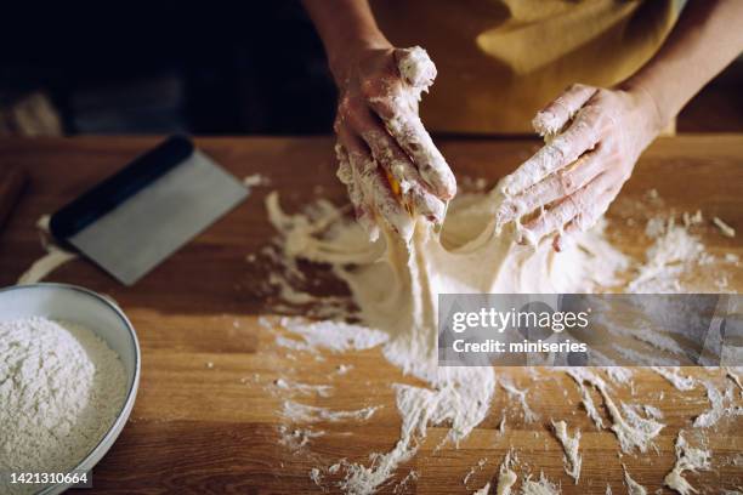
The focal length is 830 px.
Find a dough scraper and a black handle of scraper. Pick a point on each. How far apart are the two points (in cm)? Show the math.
Dough scraper: pixel (147, 209), depth ≈ 67.6 cm
Black handle of scraper: pixel (119, 187), depth ≈ 67.0 cm
Gap in the image plane ≈ 2.7 cm
Depth gap = 67.6 − 67.0 = 0.6 cm
Distance = √(gap in the image plane² + depth gap²) = √(2.7² + 0.6²) = 2.8 cm
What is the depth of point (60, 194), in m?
0.71
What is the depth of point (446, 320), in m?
0.59
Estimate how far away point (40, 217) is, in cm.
68.8
